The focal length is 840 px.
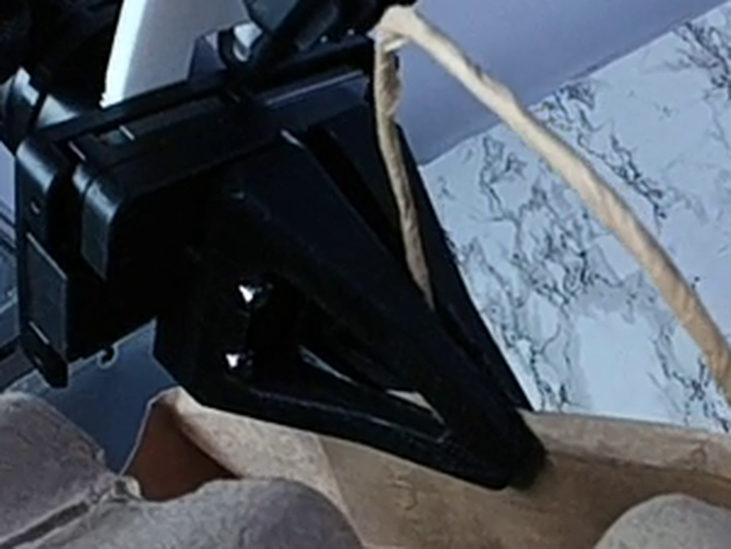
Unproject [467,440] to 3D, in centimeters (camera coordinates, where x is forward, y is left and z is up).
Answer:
(16.2, -2.0, -3.3)

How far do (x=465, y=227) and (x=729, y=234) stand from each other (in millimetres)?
220

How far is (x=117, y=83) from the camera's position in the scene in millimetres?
161

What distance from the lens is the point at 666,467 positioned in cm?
14.1

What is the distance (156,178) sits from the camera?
14.7 centimetres

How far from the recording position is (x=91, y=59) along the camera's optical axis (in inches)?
7.39

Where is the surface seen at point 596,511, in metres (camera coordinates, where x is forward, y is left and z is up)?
(0.159, -0.045, -0.048)

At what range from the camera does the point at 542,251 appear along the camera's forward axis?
63.2 cm

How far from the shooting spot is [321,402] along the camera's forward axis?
0.586 ft

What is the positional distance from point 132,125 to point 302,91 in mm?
40

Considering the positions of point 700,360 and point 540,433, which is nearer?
point 540,433

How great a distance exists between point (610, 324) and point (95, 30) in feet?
1.491

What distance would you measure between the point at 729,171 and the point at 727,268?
0.088 m

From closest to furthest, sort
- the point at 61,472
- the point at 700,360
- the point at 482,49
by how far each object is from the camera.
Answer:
the point at 61,472 < the point at 700,360 < the point at 482,49

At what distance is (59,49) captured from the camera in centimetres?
18.9

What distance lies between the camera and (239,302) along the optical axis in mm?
170

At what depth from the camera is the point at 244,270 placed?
0.164m

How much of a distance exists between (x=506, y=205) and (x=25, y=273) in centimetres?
54.9

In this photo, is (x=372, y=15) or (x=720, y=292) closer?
(x=372, y=15)

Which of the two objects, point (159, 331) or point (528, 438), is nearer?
point (528, 438)

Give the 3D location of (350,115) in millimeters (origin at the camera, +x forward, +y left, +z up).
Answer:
(177, 3, 34)

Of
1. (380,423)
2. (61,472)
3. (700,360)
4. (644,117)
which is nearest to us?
(61,472)

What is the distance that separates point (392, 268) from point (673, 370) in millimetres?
415
